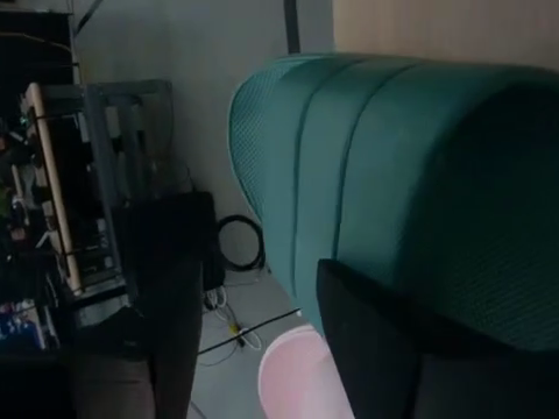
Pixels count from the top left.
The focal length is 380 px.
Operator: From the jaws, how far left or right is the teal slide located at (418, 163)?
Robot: 0.035 m to the right
